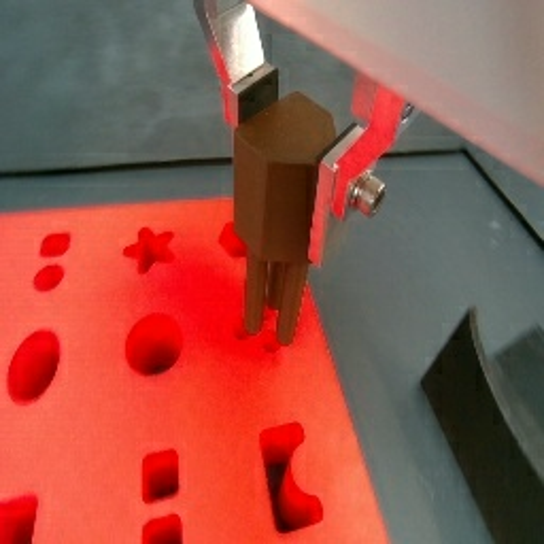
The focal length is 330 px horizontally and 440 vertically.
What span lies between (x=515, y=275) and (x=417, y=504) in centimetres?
25.0

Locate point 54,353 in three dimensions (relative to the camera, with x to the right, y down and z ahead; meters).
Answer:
(-0.138, 0.039, 0.216)

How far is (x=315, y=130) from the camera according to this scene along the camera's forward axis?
5.21 inches

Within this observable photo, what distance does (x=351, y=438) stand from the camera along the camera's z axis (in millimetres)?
194

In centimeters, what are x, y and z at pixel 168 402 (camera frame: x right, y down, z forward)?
(-5.6, 5.6, 19.2)

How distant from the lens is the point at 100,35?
35.6 cm

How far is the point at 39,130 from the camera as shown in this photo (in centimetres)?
35.1

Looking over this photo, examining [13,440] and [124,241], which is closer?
[13,440]

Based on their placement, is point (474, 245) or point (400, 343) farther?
point (474, 245)

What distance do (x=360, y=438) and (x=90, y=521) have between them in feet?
0.585

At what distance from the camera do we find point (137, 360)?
0.733 ft

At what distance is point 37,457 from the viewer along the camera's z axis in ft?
0.552

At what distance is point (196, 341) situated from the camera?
0.216 metres

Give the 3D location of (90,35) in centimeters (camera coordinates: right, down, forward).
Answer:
(-18.8, -19.3, 35.4)

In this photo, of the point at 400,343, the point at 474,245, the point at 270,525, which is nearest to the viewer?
the point at 270,525

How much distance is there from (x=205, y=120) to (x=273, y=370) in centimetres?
26.8

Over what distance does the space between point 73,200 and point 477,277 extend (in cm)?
43.2

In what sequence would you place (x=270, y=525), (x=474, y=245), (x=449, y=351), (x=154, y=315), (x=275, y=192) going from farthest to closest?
(x=474, y=245) → (x=449, y=351) → (x=154, y=315) → (x=270, y=525) → (x=275, y=192)

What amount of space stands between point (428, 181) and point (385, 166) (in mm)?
58

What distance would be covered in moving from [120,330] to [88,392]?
0.034 metres

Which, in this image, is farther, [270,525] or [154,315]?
[154,315]

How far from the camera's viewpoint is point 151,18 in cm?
36.7

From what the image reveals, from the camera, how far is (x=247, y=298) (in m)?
0.181
